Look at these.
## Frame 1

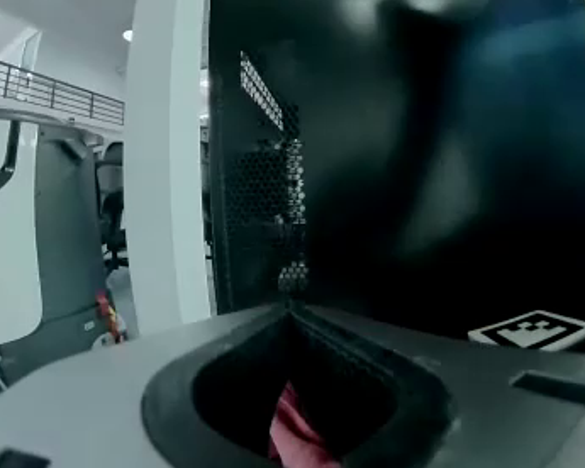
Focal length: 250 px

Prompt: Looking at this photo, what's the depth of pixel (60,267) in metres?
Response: about 0.825m

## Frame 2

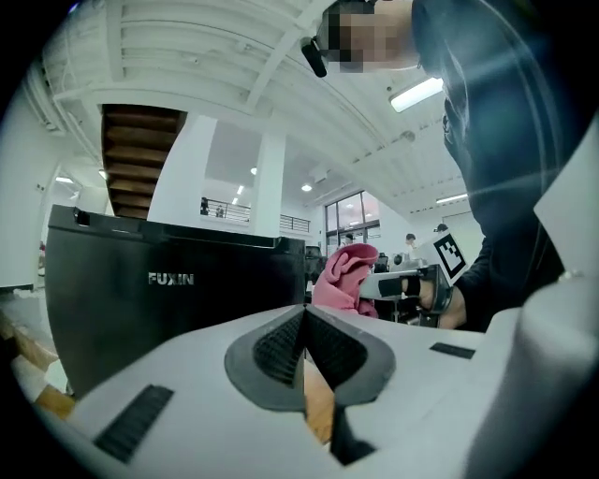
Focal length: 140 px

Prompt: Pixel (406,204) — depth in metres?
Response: about 3.516m

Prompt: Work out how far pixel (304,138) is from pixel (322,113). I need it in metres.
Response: about 0.408m

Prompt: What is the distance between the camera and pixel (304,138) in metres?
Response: about 1.593m

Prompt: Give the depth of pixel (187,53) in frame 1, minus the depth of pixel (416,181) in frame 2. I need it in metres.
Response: -1.623m

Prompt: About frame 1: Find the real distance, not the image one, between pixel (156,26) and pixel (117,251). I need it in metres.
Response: about 1.850m

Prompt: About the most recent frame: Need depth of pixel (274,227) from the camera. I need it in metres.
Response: about 1.199m

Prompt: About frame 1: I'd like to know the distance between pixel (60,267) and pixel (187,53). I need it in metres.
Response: about 1.033m

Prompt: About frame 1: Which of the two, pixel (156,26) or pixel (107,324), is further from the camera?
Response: pixel (107,324)

